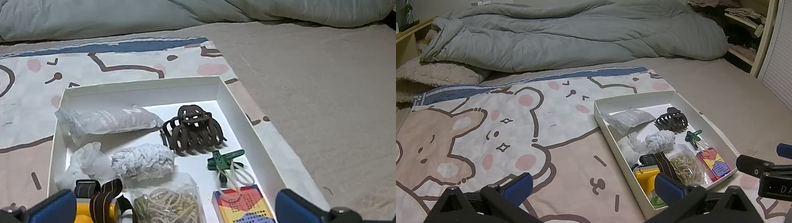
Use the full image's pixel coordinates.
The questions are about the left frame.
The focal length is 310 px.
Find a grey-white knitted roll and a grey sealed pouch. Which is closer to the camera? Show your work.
Grey-white knitted roll: pixel (143, 161), depth ≈ 37.5 cm
Grey sealed pouch: pixel (106, 120), depth ≈ 43.2 cm
Compare the depths: 37.5 < 43.2
Closer to the camera: grey-white knitted roll
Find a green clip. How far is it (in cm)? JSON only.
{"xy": [224, 160], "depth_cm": 40.6}
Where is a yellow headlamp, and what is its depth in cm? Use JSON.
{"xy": [89, 222], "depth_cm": 29.0}
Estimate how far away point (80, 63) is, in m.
0.612
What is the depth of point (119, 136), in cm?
46.4
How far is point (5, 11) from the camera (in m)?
0.710
